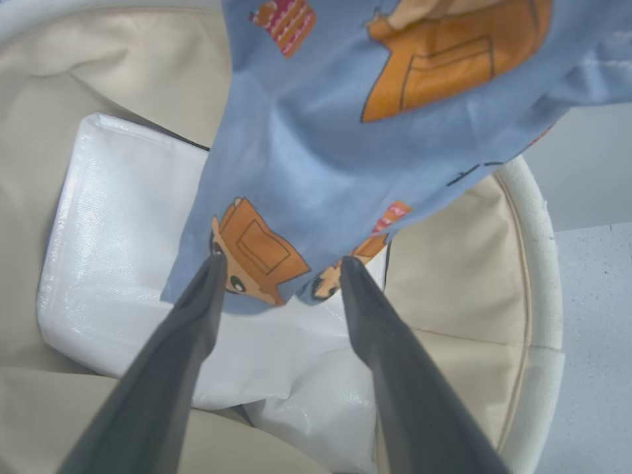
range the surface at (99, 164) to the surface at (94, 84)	53mm
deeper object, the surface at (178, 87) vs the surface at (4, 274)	the surface at (178, 87)
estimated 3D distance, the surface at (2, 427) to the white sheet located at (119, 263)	130mm
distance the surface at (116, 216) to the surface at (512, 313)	267mm
